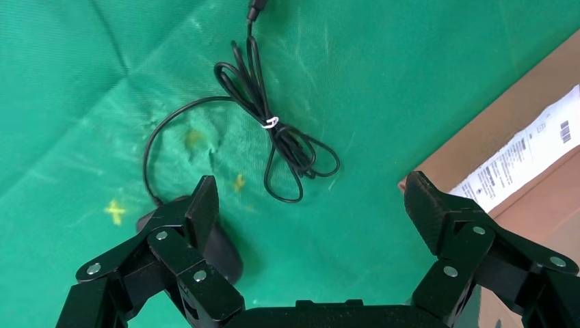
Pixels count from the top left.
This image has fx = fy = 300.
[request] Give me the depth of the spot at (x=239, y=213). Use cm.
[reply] Approx. 26.1cm
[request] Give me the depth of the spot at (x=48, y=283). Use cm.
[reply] Approx. 23.4cm
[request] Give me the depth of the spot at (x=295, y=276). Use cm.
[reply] Approx. 32.2cm
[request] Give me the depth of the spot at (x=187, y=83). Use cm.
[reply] Approx. 19.8cm
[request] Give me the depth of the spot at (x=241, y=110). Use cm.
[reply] Approx. 21.9cm
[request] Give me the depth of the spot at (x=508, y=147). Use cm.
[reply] Approx. 26.7cm
